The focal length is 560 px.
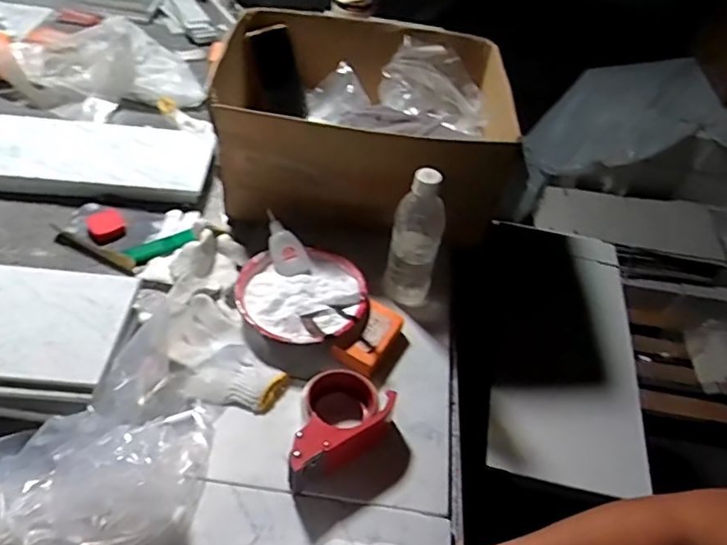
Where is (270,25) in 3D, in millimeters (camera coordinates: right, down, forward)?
(-154, -409, 933)

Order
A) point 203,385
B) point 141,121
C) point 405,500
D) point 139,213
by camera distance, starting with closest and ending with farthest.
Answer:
1. point 405,500
2. point 203,385
3. point 139,213
4. point 141,121

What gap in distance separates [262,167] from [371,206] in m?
0.167

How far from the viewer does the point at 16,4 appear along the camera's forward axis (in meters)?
1.293

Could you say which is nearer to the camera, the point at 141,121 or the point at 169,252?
the point at 169,252

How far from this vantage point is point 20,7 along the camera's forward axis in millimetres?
1295

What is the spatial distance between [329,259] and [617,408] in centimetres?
48.5

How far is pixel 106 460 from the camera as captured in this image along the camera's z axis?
49.8 centimetres

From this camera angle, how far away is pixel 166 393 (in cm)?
67.3

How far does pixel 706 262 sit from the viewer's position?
5.000 ft

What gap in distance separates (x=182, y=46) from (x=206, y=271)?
65.0 cm

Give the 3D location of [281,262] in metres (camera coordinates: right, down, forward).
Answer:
(-0.114, -0.014, 0.770)

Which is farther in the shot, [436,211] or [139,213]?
[139,213]

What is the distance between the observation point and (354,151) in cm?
74.1

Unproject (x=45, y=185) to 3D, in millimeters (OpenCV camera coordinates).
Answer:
(-494, -134, 872)

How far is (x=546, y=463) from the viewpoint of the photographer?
0.778 metres

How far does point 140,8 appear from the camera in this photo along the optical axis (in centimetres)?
132.6

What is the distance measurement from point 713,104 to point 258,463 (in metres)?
1.446

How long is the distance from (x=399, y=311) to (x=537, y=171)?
46.11 inches

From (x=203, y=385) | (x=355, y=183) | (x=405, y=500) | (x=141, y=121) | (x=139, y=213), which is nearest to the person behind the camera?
(x=405, y=500)

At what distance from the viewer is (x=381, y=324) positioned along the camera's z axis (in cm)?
73.3

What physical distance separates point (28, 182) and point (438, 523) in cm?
76.6

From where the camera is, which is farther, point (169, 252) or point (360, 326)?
point (169, 252)
